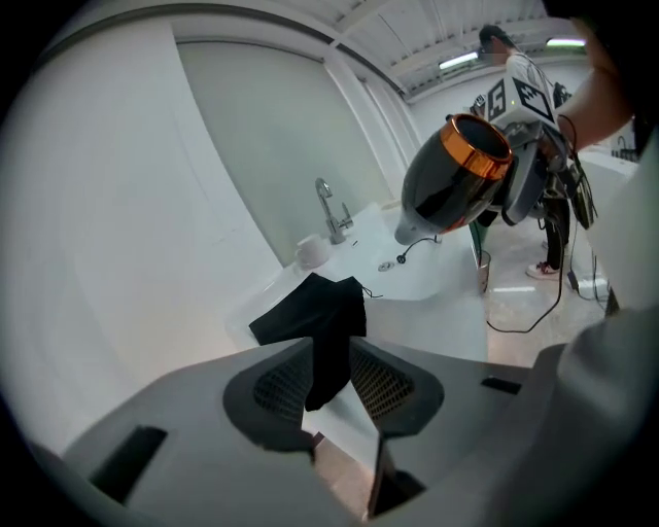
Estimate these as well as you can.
Operator: If I'm looking through this camera, how far away is the point at (376, 236)? (Unit: meters) Just the number.
Robot: 0.699
Operator: camera to the point at (362, 180) distance pls
(Unit: meters) Just the number.
Robot: 1.132
Operator: The point at (395, 259) and the point at (413, 209): which of them is farther from the lens?
Robot: point at (395, 259)
